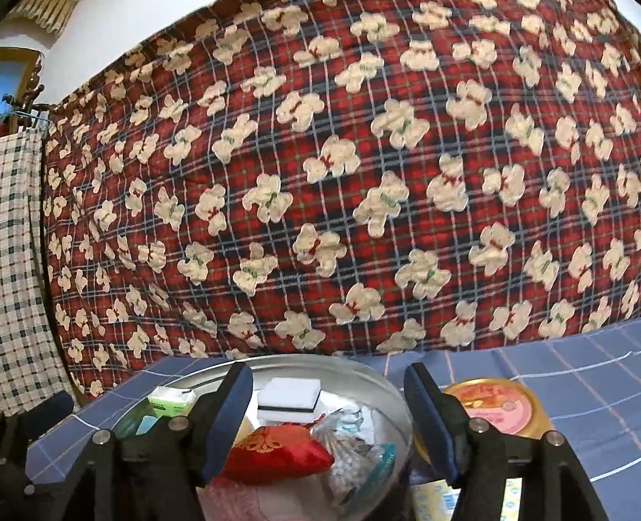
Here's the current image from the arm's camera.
I want the one farther from the camera, the pink lid at x=492, y=407 or pixel x=506, y=308.
Pixel x=506, y=308.

Find the depth of the patterned pale pack at x=435, y=502. A rough figure will do.
0.10 m.

When you look at this photo, can you tell me which of the two, the white-and-black sponge at x=289, y=398 or the red pouch at x=278, y=453, is positioned farther away from the camera that took it?
The white-and-black sponge.

